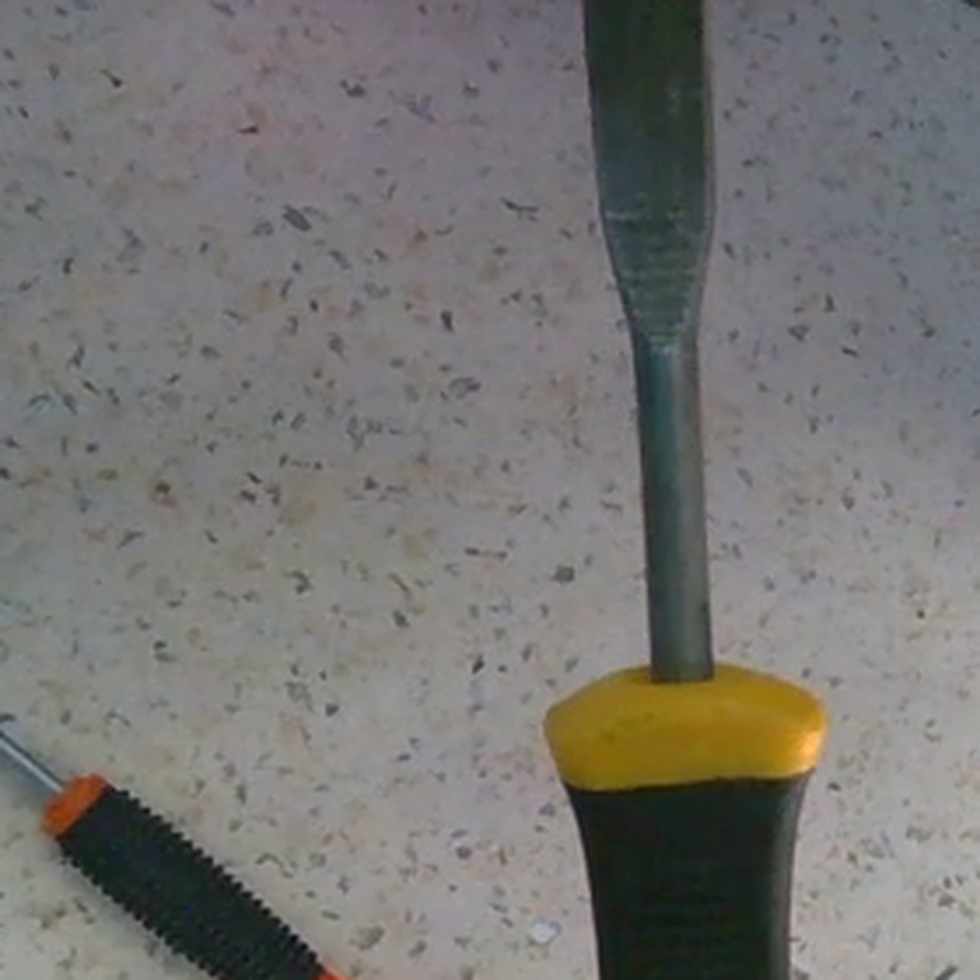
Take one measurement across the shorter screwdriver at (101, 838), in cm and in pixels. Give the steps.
Real span ≈ 1.3 cm
Opposite edges: (78, 867), (134, 800)
Span in the image = sqrt((134 - 78)^2 + (867 - 800)^2) = 87 px
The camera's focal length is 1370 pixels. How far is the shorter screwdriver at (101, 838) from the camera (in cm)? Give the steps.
Depth = focal length * real span / span in the image = 1370 * 1.3 / 87 = 20.5 cm
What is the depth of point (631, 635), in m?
0.246
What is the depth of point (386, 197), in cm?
23.3
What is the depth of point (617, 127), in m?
0.075
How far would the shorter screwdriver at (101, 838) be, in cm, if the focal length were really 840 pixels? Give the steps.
Depth = focal length * real span / span in the image = 840 * 1.3 / 87 = 12.6 cm
